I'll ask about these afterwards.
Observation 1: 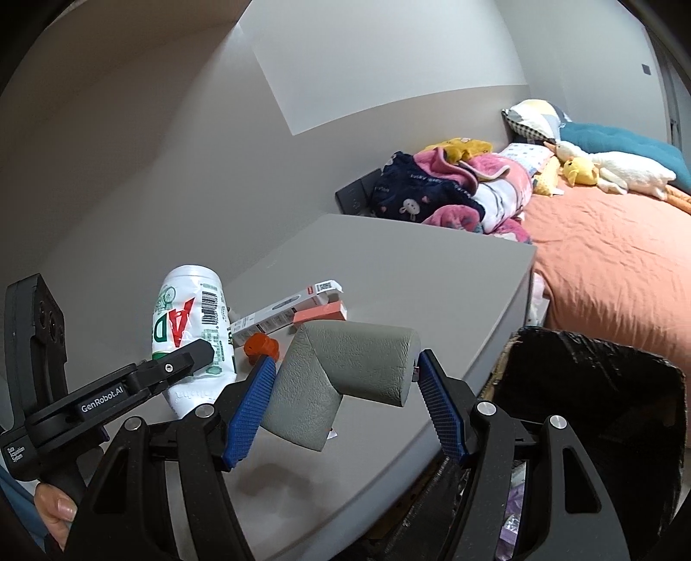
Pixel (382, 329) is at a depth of eleven centimetres.
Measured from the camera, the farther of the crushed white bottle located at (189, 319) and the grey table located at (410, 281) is the grey table.
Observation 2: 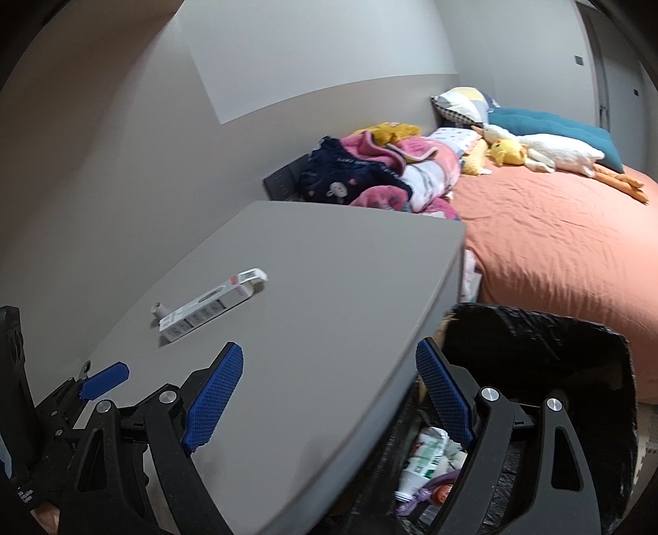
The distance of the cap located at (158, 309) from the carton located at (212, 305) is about twelve centimetres.
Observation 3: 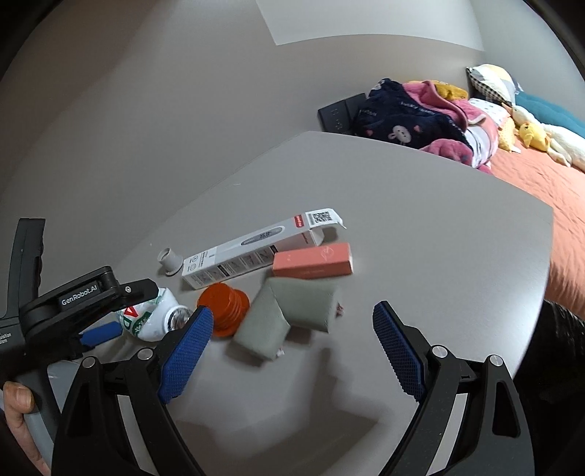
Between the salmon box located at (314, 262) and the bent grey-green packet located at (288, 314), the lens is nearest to the bent grey-green packet.
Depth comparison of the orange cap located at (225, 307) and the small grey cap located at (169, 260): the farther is the small grey cap.
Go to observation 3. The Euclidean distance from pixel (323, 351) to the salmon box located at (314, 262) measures seven centimetres.
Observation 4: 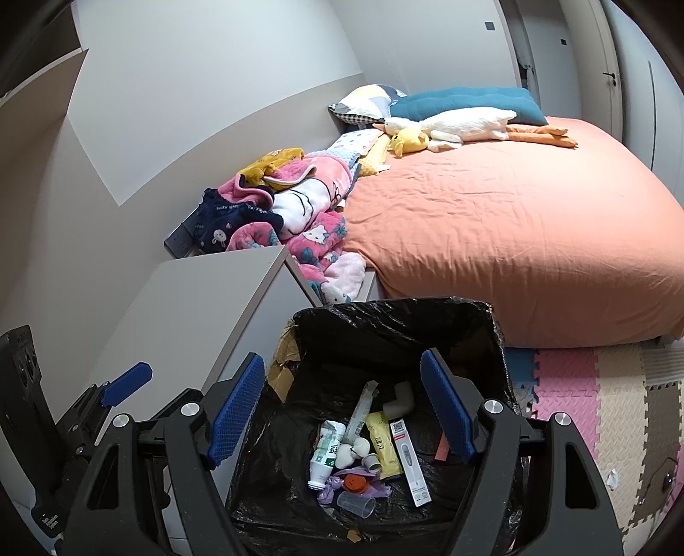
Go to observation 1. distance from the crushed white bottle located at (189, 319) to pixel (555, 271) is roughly eighty centimetres
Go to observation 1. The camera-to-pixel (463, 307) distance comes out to twenty-seven centimetres.
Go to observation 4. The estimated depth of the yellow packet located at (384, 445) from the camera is thirty-nine centimetres.
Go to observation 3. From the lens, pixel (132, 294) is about thirteen centimetres away.
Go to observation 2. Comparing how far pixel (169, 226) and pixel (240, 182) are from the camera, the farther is pixel (240, 182).
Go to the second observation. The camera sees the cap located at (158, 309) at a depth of thirty-three centimetres.
